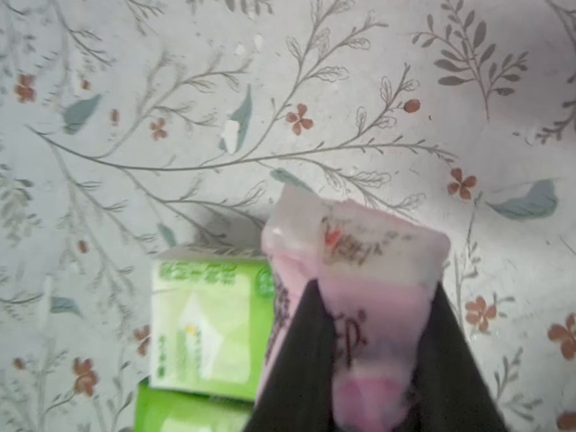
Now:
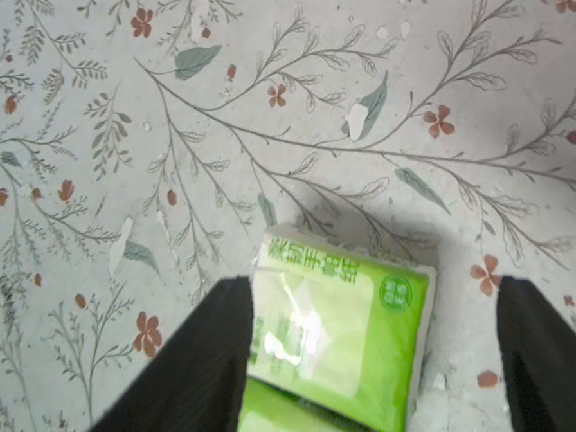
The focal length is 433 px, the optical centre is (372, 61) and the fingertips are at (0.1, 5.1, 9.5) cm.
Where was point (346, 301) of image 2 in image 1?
[229, 301]
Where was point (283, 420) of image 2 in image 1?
[195, 419]
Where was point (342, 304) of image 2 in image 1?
[226, 304]
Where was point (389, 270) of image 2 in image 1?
[261, 265]
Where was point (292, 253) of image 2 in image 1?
[179, 272]
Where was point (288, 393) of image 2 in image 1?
[198, 394]
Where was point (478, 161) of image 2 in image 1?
[336, 147]
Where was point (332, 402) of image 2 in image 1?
[233, 391]
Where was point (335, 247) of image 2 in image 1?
[219, 255]
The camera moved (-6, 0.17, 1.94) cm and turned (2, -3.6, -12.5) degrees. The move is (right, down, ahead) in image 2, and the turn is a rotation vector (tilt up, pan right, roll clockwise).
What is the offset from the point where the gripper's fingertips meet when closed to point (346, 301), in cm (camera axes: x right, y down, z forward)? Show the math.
Match in image 1: (229, 301)
Lens distortion: small
With the camera's turn undone = (229, 301) rotated by (-2, 3.6, 12.5) degrees = (206, 281)
Parallax in x = 206 − 346 = -140 px
Pixels from centre = 206 − 372 = -166 px
Depth = (focal length × move right − pixels from centre × move ahead) ÷ parallax = (433 × (-6) − (-166) × 1.94) ÷ (-140) = (-2598 − (-322.04)) ÷ (-140) = -2275.96 ÷ (-140) = 16.3 cm
Right of the camera ≈ -1.0 cm
Down from the camera ≈ 8.4 cm
Offset = (right, down, depth) − fingertips = (-1.0, 8.4, 16.3) − (0.1, 5.1, 9.5) = (-1.1, 3.3, 6.8) cm
Is that point where the fingertips would close? no
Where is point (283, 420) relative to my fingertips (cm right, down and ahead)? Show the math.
Match in image 1: (195, 419)
Lens distortion: small
With the camera's turn undone = (195, 419) rotated by (-2, 3.6, 12.5) degrees = (147, 390)
Parallax in x = 147 − 283 = -136 px
Pixels from centre = 147 − 372 = -225 px
Depth = (focal length × move right − pixels from centre × move ahead) ÷ parallax = (433 × (-6) − (-225) × 1.94) ÷ (-136) = (-2598 − (-436.5)) ÷ (-136) = -2161.5 ÷ (-136) = 15.9 cm
Right of the camera ≈ -3.3 cm
Down from the camera ≈ 12.4 cm
Offset = (right, down, depth) − fingertips = (-3.3, 12.4, 15.9) − (0.1, 5.1, 9.5) = (-3.4, 7.3, 6.4) cm
Is that point where the fingertips would close? no
